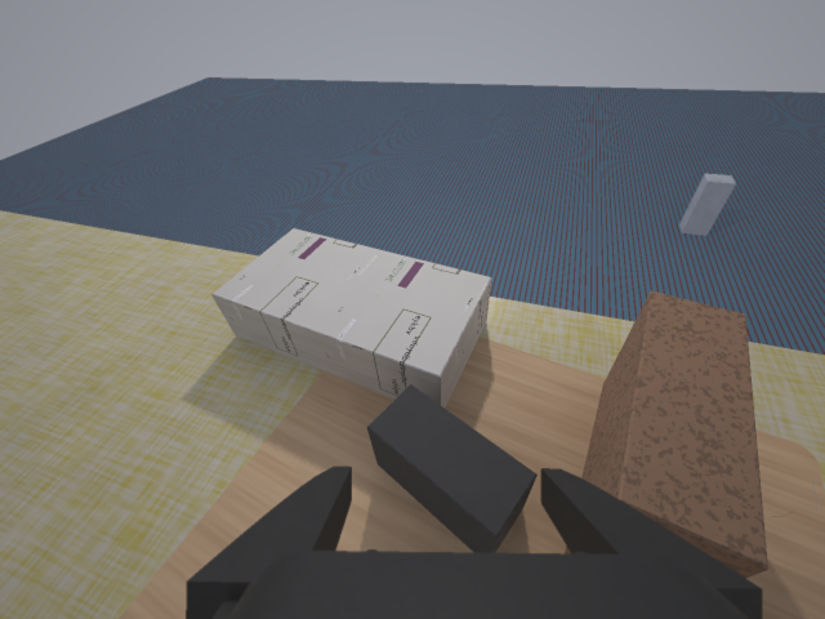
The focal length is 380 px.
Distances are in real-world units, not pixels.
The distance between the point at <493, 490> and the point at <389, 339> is 10.8 cm.
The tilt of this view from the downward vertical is 46°.
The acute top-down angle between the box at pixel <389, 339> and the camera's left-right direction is 26°.
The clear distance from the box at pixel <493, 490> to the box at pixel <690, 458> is 2.5 cm.
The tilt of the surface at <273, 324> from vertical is 1°.
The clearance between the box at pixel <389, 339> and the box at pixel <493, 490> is 1.1 cm.
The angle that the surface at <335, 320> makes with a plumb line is 90°.
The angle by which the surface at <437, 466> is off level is 0°.
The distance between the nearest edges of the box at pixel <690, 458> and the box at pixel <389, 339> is 9.0 cm.
